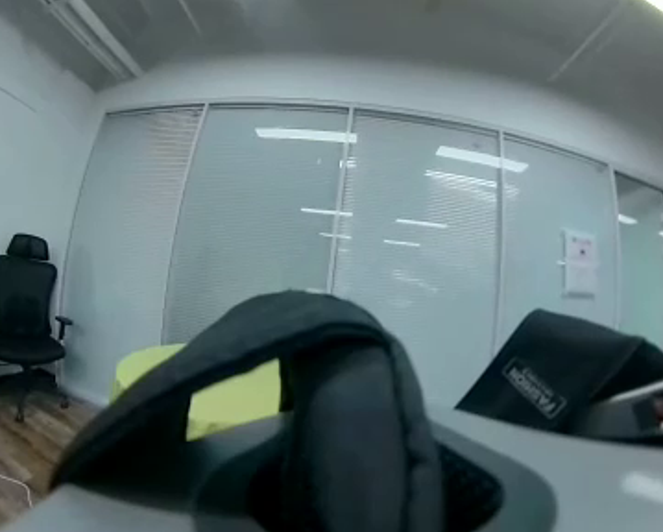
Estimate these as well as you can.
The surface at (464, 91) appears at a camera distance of 1.84 meters.
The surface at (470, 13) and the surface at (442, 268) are 2.52 meters apart.
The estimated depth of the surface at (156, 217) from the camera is 1.87 meters.
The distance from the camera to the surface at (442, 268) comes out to 1.71 meters.
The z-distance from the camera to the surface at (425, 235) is 1.74 meters.
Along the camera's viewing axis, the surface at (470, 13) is 1.91 meters out.
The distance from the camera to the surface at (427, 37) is 1.91 meters.
